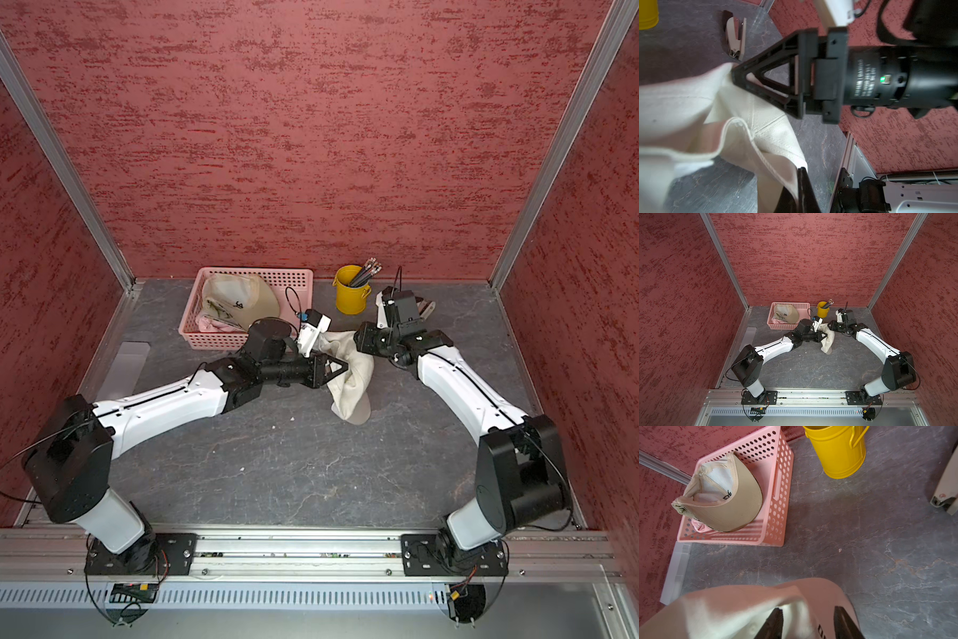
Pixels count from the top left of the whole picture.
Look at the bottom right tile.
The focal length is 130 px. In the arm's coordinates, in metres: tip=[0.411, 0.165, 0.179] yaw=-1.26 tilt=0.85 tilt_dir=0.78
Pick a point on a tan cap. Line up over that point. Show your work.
Tan cap: at (734, 505)
Where the gripper would land: (849, 593)
Gap right in the image ~ -0.282 m
Gap up in the image ~ 0.203 m
Image right, in the arm's axes = (cos(yaw), sin(yaw)) = (cos(-1.26), sin(-1.26)) = (0.306, -0.952)
Image up, in the arm's axes = (-sin(yaw), cos(yaw)) = (0.952, 0.306)
Move = gap right * image right + gap up * image up = -0.282 * (0.306, -0.952) + 0.203 * (0.952, 0.306) = (0.107, 0.331) m
New position = tip + move = (0.411, 0.165) + (0.107, 0.331) = (0.518, 0.496) m
Length of the move = sqrt(0.107**2 + 0.331**2) = 0.348 m
Already lined up (within 0.02 m)? 0.348 >= 0.02, so no
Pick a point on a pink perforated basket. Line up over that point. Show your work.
Pink perforated basket: at (783, 485)
Where the gripper would land: (849, 593)
Gap right in the image ~ -0.124 m
Gap up in the image ~ 0.218 m
Image right, in the arm's axes = (cos(yaw), sin(yaw)) = (cos(-1.26), sin(-1.26)) = (0.306, -0.952)
Image up, in the arm's axes = (-sin(yaw), cos(yaw)) = (0.952, 0.306)
Move = gap right * image right + gap up * image up = -0.124 * (0.306, -0.952) + 0.218 * (0.952, 0.306) = (0.170, 0.185) m
New position = tip + move = (0.411, 0.165) + (0.170, 0.185) = (0.581, 0.350) m
Length of the move = sqrt(0.170**2 + 0.185**2) = 0.251 m
Already lined up (within 0.02 m)? 0.251 >= 0.02, so no
